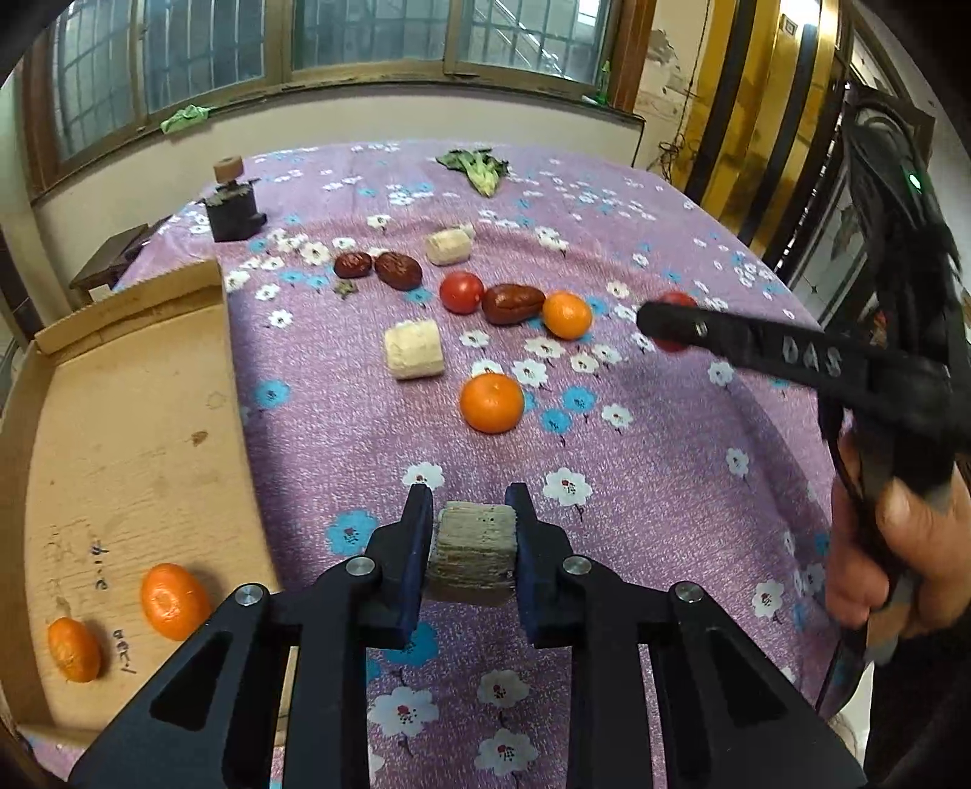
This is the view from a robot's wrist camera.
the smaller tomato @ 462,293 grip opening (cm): 3.1
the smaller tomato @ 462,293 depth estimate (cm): 25.0
